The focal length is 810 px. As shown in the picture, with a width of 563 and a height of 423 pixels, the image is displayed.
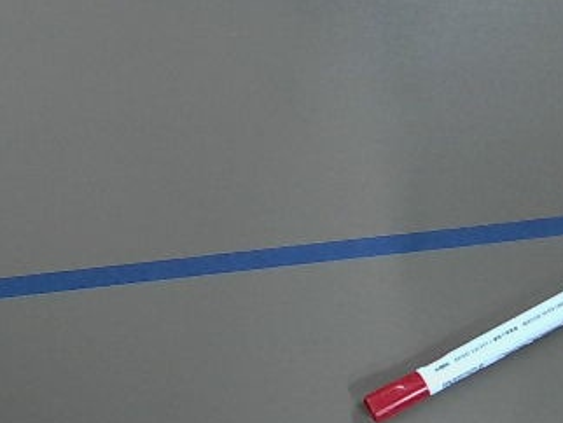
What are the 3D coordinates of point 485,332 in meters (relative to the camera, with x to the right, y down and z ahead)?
(0.107, 0.064, 0.431)

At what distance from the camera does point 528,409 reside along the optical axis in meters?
0.429

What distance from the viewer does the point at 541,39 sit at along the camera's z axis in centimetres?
45.6

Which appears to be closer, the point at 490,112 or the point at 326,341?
the point at 326,341

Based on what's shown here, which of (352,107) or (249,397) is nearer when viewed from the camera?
(249,397)

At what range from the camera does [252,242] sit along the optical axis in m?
0.420

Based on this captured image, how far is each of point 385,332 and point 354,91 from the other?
0.128m

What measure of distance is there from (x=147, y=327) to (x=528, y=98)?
237 millimetres

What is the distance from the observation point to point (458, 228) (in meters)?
0.436

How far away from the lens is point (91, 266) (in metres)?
0.407

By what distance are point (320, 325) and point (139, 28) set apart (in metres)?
0.181

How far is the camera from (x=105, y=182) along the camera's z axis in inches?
16.28

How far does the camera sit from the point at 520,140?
0.447 metres

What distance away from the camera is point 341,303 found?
1.386 feet

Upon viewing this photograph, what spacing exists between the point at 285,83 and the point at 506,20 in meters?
0.125

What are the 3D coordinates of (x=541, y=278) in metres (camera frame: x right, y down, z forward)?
(0.138, 0.036, 0.439)

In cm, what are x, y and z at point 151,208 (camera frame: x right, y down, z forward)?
(-6.7, -0.1, 41.5)

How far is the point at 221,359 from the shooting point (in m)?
0.410

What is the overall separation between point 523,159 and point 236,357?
18.6 cm

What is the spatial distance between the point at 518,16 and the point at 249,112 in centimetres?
15.6
